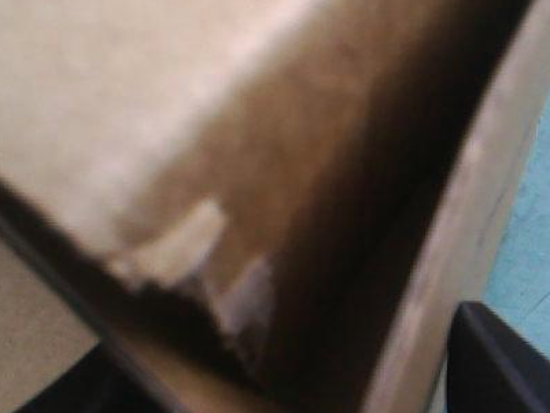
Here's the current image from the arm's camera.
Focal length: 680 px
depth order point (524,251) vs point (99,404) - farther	point (524,251)
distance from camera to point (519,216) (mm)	237
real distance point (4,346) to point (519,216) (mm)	189
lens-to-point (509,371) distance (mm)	93
